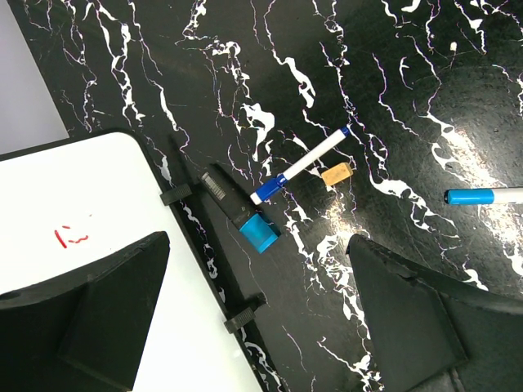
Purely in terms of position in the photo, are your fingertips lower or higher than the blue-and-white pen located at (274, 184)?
In the photo, the fingertips appear lower than the blue-and-white pen located at (274, 184).

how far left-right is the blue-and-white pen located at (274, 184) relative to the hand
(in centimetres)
My estimate is 1.3 cm right.

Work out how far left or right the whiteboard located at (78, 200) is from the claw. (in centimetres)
About 16.7 cm left, I think.

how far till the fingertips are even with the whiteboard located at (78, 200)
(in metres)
Around 0.103 m forward.

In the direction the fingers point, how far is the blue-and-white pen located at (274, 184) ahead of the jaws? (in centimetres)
Something like 12.9 cm.

